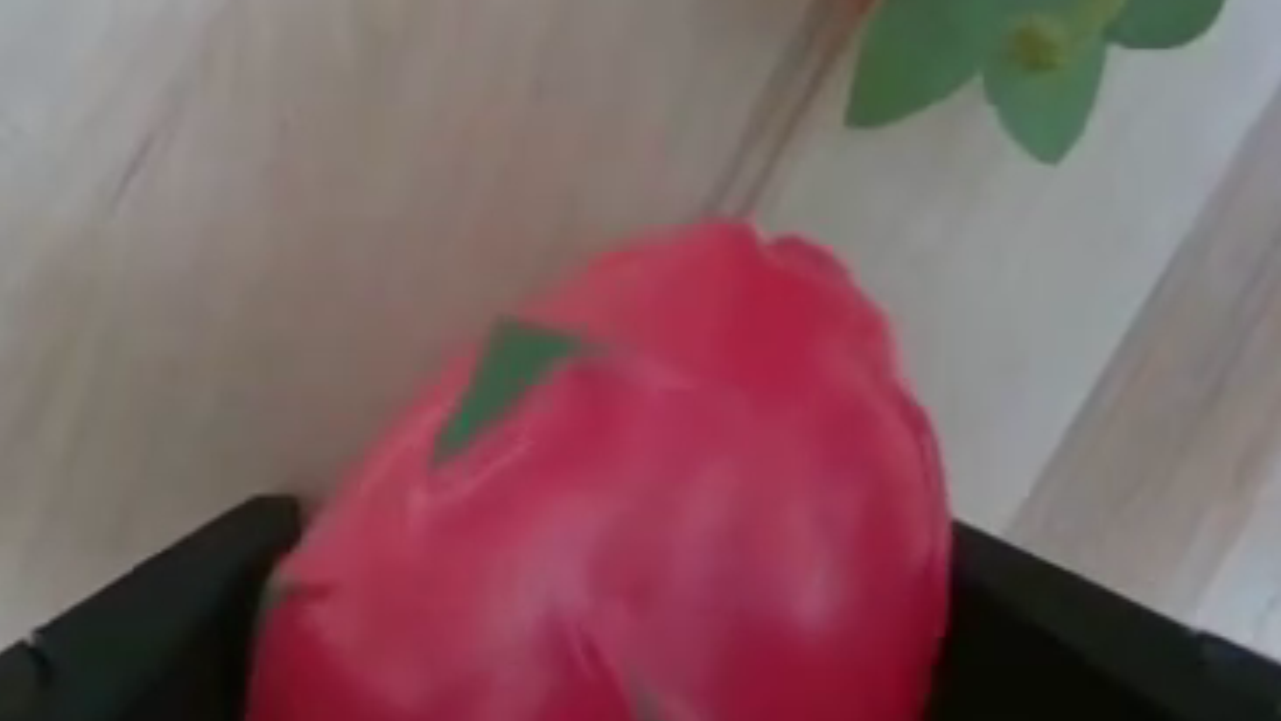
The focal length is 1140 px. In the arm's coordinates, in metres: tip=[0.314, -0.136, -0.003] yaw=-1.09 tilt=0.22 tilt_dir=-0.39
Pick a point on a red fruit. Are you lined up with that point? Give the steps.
Red fruit: at (603, 624)
Where the gripper would land: (582, 551)
Error right in the image ≈ -0.008 m
Error up in the image ≈ 0.009 m (measured in the arm's xy plane; from this camera angle, the point appears below the landing spot)
Image right, in the arm's axes = (cos(yaw), sin(yaw)) = (cos(-1.09), sin(-1.09)) = (0.462, -0.887)
Image up, in the arm's axes = (-sin(yaw), cos(yaw)) = (0.887, 0.462)
Move = error right * image right + error up * image up = -0.008 * (0.462, -0.887) + 0.009 * (0.887, 0.462) = (0.004, 0.011) m
Target = tip + move = (0.314, -0.136) + (0.004, 0.011) = (0.318, -0.125) m
Length of the move = sqrt(0.004^2 + 0.011^2) = 0.012 m
Lined up (within 0.02 m)? 0.012 < 0.02, so yes
